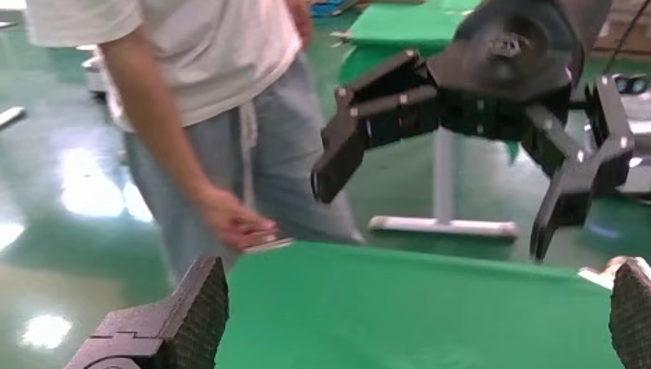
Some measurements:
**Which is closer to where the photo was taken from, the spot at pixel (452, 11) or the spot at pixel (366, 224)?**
the spot at pixel (452, 11)

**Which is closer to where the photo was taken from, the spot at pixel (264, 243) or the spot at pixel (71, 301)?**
the spot at pixel (264, 243)

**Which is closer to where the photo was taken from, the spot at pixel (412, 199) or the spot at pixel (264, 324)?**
the spot at pixel (264, 324)

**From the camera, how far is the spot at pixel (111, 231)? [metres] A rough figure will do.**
2.7 m

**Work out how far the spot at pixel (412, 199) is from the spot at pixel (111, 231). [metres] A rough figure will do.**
1.3 m

